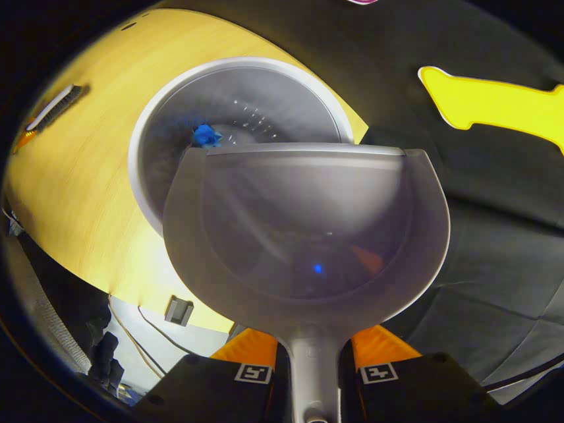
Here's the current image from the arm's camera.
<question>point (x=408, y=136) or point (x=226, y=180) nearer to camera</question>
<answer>Point (x=226, y=180).</answer>
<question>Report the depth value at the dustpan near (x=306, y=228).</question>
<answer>About 16.2 cm.</answer>
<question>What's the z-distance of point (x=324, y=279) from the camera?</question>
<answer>About 14.6 cm.</answer>
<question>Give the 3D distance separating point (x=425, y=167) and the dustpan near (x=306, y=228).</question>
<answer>About 11.2 cm.</answer>
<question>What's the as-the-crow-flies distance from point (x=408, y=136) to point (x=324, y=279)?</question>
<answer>About 44.3 cm.</answer>
